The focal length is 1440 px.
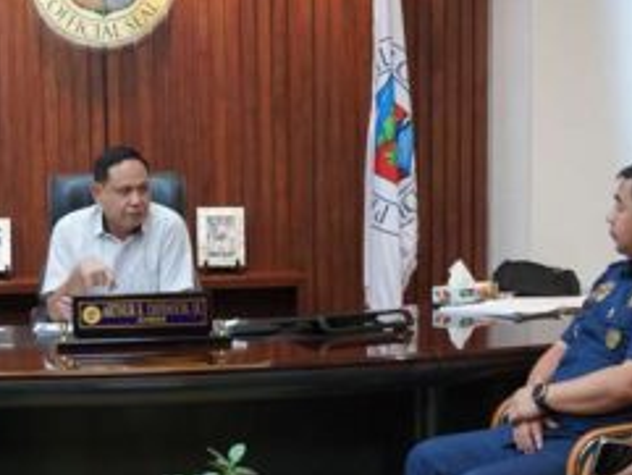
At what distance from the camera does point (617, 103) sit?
18.8 ft

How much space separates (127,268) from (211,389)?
3.94 ft

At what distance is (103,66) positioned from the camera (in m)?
5.87

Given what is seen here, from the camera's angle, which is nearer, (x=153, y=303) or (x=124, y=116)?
(x=153, y=303)

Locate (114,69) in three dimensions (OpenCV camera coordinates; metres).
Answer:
(-0.82, -0.68, 5.87)

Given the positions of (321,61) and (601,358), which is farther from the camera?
(321,61)

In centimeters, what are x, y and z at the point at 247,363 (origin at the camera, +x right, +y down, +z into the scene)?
(-17, 31, 354)

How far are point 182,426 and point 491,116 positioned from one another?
112 inches

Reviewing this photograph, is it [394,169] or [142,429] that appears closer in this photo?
[142,429]

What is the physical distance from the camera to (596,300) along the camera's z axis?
11.1 ft

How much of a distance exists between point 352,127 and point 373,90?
0.77 ft

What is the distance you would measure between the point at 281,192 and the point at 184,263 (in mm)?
1484

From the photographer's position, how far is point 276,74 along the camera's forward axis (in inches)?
237

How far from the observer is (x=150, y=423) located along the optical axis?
3816 millimetres

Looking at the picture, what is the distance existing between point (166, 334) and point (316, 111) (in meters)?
2.39

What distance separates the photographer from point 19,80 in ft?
19.1

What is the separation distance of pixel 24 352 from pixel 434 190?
9.24ft

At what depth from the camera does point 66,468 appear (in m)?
3.80

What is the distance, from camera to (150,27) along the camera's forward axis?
588 cm

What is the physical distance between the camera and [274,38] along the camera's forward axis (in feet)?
19.7

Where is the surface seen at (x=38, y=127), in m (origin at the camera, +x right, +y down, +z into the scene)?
(-1.13, -0.44, 5.84)
